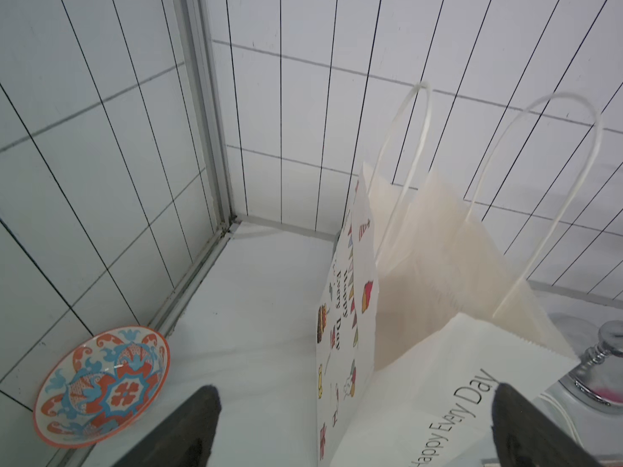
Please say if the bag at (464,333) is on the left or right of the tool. right
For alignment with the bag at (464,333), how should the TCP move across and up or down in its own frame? 0.064 m to the right; 0.025 m down
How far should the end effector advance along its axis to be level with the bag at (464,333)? 0.052 m
